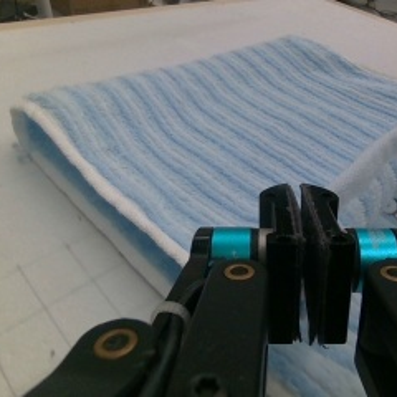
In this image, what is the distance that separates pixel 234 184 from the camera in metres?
0.208

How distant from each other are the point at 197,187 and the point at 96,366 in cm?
15.5

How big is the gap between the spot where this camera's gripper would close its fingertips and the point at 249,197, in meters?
0.089

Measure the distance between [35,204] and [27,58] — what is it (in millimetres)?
178

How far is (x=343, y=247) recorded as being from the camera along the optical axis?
0.237 ft

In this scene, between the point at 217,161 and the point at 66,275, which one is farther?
the point at 217,161

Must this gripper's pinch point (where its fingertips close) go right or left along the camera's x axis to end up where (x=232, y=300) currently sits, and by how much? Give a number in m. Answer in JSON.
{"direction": "left", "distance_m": 0.023}

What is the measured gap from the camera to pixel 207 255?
8.4 cm

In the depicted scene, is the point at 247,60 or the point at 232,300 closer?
the point at 232,300

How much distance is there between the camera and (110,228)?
18.1cm

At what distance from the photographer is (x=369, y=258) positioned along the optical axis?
7.5cm

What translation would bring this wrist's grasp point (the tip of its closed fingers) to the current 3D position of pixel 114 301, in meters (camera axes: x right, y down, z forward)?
(-0.062, 0.035, 0.044)

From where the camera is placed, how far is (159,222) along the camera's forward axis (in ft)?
0.595

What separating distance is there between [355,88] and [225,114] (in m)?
0.122

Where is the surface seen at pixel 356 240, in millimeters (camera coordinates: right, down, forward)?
(36, 10, 78)

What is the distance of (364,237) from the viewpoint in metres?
0.078

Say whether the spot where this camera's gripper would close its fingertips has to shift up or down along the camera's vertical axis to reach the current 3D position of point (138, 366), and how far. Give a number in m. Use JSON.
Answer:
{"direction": "down", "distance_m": 0.017}

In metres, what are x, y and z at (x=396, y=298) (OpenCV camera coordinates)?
(0.035, 0.018, 0.059)

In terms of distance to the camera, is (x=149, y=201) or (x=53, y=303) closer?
(x=53, y=303)

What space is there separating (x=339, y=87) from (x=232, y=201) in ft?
0.569

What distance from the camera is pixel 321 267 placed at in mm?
75

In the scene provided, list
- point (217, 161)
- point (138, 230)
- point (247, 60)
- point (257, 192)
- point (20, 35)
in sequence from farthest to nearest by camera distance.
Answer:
point (20, 35) > point (247, 60) > point (217, 161) > point (257, 192) > point (138, 230)

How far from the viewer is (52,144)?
0.690 ft

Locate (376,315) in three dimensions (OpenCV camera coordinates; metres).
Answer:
(0.033, 0.022, 0.063)

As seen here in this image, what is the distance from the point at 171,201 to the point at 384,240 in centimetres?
13.2

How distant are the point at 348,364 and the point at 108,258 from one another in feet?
0.358

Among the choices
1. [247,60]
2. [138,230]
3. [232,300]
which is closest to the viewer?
[232,300]
